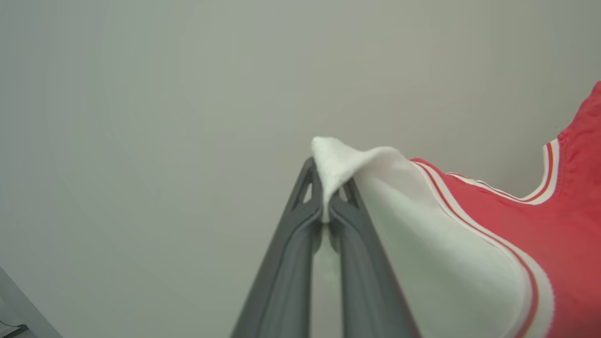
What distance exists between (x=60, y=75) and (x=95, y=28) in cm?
6.7

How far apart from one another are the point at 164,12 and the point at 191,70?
2.88 inches

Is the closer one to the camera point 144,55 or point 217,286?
point 144,55

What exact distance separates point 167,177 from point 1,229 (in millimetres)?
223

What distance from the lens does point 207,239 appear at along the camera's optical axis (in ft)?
1.277

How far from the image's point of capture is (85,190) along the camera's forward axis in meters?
0.359

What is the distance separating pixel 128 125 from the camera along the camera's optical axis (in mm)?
342

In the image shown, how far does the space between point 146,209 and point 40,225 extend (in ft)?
0.433

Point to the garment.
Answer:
(600, 221)

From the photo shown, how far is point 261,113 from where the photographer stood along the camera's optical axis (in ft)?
1.151

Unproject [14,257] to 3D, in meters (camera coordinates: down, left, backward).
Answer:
(0.117, 0.376, -0.388)

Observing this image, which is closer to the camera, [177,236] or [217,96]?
[217,96]

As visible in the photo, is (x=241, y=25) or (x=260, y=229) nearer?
(x=241, y=25)

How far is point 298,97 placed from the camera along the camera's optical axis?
1.145 ft

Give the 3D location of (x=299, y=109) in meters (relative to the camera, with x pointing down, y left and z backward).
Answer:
(-0.074, 0.001, -0.353)

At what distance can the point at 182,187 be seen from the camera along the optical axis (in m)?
0.367

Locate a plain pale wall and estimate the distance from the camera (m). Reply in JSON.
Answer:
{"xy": [170, 60], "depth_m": 0.328}

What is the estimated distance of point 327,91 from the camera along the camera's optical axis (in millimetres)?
352

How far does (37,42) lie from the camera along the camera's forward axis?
33.1 cm
